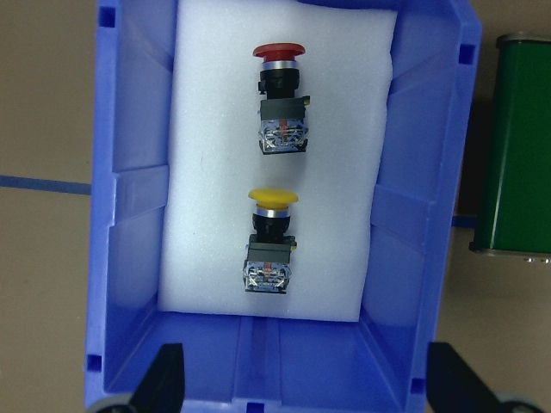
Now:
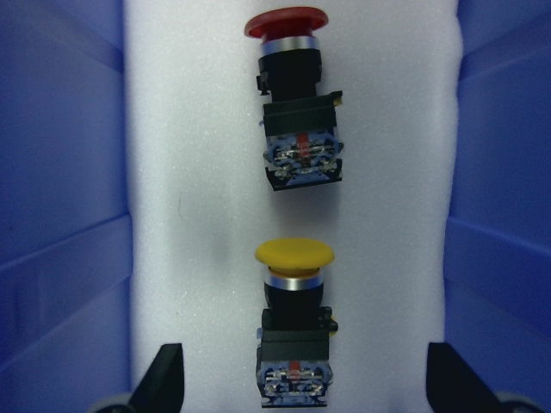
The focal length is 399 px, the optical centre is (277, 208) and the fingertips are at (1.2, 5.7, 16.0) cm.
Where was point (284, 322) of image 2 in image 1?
[263, 238]
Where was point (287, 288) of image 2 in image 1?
[267, 216]
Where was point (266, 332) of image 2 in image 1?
[252, 243]
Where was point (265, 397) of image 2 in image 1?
[248, 285]
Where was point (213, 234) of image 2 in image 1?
[222, 182]
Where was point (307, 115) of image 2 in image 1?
[287, 109]
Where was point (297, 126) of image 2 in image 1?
[280, 115]
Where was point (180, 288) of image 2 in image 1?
[197, 217]
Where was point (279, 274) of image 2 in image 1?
[262, 207]
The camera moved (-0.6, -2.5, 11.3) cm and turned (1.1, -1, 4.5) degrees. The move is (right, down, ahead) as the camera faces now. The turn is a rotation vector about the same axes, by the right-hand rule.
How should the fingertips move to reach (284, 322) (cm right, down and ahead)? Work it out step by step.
Same point in image 1: (263, 238)
Lens distortion: small
Without the rotation = (263, 238) rotated by (-1.1, 1, -4.5) degrees = (273, 246)
Parallax in y = 246 − 322 = -76 px
Pixels from centre = 246 − 208 = 38 px
Depth = (focal length × move down − pixels from centre × move ahead) / parallax = (399 × (-2.5) − 38 × 11.3) / (-76) = (-997.5 − 429.4) / (-76) = -1426.9 / (-76) = 18.8 cm
Right of the camera = (x − centre x) × depth / focal length = (284 − 277) × 18.8 / 399 = 0.3 cm
Down from the camera = (y − centre y) × depth / focal length = (322 − 208) × 18.8 / 399 = 5.4 cm
Offset = (right, down, depth) − fingertips = (0.3, 5.4, 18.8) − (1.2, 5.7, 16.0) = (-0.9, -0.3, 2.8) cm
Between the fingers? no
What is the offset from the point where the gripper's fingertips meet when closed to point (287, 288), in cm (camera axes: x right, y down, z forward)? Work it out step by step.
Same point in image 1: (267, 216)
Lens distortion: small
Without the rotation = (267, 216) rotated by (-1.1, 1, -4.5) degrees = (275, 224)
Parallax in y = 224 − 288 = -64 px
Pixels from centre = 224 − 208 = 16 px
Depth = (focal length × move down − pixels from centre × move ahead) / parallax = (399 × (-2.5) − 16 × 11.3) / (-64) = (-997.5 − 180.8) / (-64) = -1178.3 / (-64) = 18.4 cm
Right of the camera = (x − centre x) × depth / focal length = (287 − 277) × 18.4 / 399 = 0.5 cm
Down from the camera = (y − centre y) × depth / focal length = (288 − 208) × 18.4 / 399 = 3.7 cm
Offset = (right, down, depth) − fingertips = (0.5, 3.7, 18.4) − (1.2, 5.7, 16.0) = (-0.7, -2.0, 2.4) cm
Between the fingers? no
